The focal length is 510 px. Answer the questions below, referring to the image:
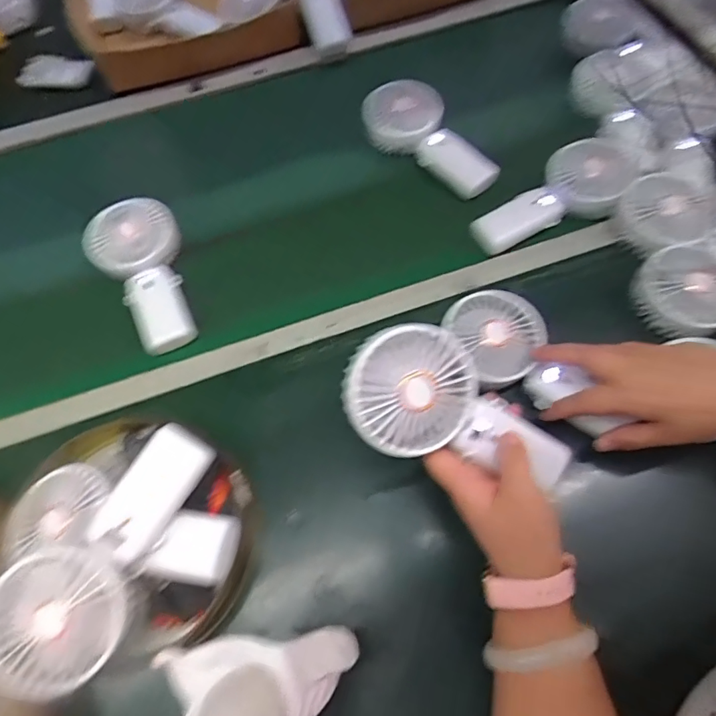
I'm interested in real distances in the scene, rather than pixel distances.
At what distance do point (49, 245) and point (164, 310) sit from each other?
10.32 inches

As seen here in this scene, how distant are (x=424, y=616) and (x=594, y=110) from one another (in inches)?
22.77

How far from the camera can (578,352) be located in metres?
0.427

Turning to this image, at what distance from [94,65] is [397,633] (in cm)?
79.4

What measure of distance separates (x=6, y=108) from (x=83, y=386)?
628mm

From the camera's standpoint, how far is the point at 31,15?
0.785 m

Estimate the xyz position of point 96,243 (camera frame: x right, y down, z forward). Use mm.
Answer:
(-280, -122, 542)

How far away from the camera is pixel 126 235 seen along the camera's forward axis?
0.549 meters

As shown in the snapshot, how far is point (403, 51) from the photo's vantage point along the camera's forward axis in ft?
2.372

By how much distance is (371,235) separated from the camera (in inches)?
24.77

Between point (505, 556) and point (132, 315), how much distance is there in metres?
0.424

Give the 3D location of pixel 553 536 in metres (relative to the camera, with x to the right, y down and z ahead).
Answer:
(0.132, 0.121, 0.342)

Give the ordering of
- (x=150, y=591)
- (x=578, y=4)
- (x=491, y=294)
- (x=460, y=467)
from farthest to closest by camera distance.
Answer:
1. (x=578, y=4)
2. (x=491, y=294)
3. (x=150, y=591)
4. (x=460, y=467)

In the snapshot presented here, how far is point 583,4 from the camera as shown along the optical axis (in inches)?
24.07

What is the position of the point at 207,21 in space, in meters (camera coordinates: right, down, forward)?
(-0.213, -0.476, 0.716)

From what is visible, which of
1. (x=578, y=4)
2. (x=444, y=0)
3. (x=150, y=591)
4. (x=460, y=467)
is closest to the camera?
(x=460, y=467)

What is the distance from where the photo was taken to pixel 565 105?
64.9 centimetres

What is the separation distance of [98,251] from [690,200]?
60.7 cm

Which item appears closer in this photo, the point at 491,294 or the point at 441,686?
the point at 441,686

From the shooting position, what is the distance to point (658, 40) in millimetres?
626

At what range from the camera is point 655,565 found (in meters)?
0.504

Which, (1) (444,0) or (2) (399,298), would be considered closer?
(2) (399,298)
